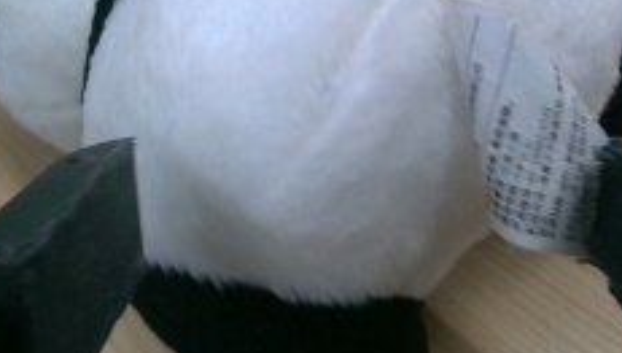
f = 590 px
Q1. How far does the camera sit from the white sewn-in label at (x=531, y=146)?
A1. Seen from the camera, the white sewn-in label at (x=531, y=146) lies at a depth of 99 millimeters.

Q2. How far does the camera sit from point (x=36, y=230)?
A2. Seen from the camera, point (x=36, y=230) lies at a depth of 66 millimeters.

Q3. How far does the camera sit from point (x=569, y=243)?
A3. Seen from the camera, point (x=569, y=243) lies at a depth of 91 millimeters.

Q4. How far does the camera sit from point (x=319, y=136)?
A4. Seen from the camera, point (x=319, y=136) lies at a depth of 108 millimeters.

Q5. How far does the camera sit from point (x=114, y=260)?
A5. Seen from the camera, point (x=114, y=260) lies at a depth of 84 millimeters.

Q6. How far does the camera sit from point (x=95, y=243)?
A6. Seen from the camera, point (x=95, y=243) lies at a depth of 77 millimeters.

